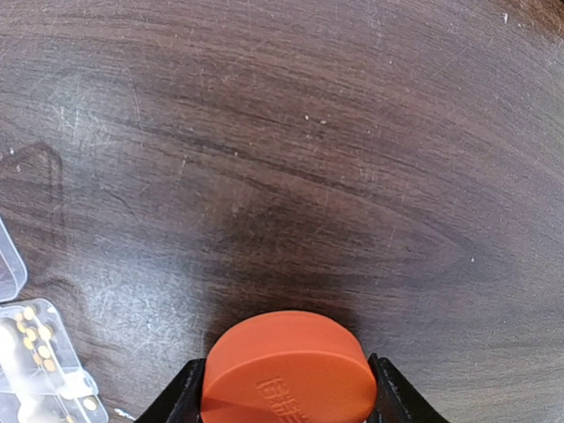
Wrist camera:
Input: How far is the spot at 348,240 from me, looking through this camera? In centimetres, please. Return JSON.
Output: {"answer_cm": 9.9}
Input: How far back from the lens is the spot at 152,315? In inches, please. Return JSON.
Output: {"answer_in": 3.8}
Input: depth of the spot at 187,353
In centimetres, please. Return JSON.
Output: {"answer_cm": 9.8}
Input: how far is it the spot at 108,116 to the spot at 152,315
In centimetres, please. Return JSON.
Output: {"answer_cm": 6.8}
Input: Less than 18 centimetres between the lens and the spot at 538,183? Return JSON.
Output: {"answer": true}
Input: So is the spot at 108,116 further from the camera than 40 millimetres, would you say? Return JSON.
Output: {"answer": true}
